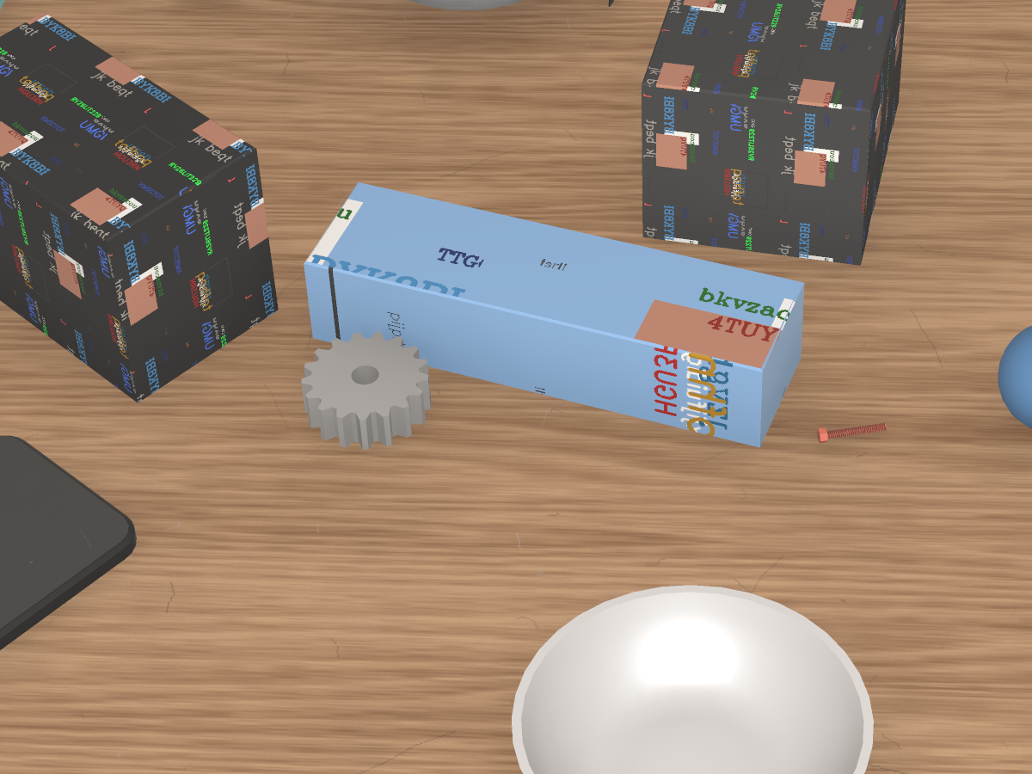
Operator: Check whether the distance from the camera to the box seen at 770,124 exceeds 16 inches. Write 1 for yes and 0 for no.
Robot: 1
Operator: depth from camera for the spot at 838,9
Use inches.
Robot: 40.0 inches
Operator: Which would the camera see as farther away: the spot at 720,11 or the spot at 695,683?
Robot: the spot at 720,11
